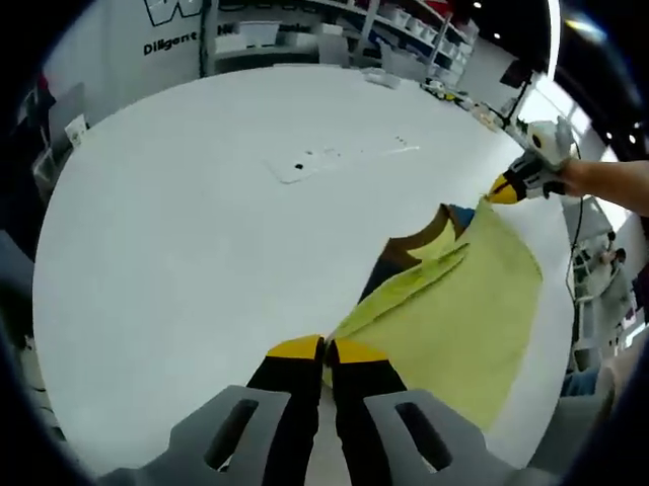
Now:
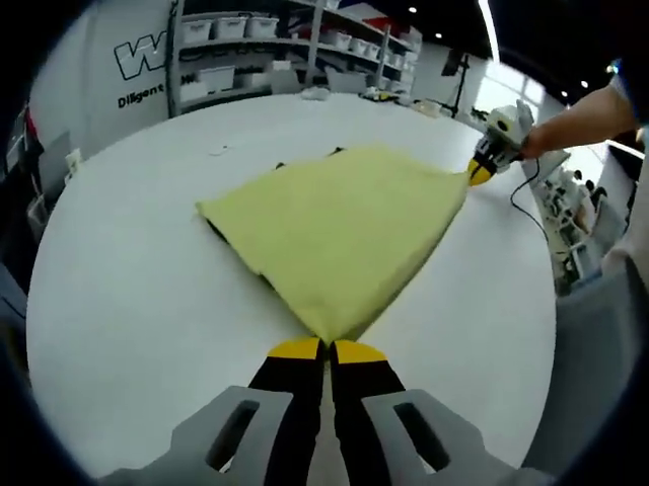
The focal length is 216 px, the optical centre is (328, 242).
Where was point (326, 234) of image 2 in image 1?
[453, 392]
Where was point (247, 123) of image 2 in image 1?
[316, 113]
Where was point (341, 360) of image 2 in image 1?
on the gripper
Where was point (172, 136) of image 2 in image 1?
[206, 112]
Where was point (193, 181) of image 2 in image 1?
[261, 253]
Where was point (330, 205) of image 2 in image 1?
[458, 345]
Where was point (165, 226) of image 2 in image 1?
[241, 363]
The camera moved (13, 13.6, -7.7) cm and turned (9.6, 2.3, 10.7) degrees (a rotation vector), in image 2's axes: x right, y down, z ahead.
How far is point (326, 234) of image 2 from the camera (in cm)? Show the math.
Match in image 1: (453, 392)
Lens distortion: too large to triangulate
Estimated depth ≈ 18.8 cm
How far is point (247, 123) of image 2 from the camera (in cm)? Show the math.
Match in image 1: (316, 113)
Lens distortion: too large to triangulate
Estimated depth ≈ 46.3 cm
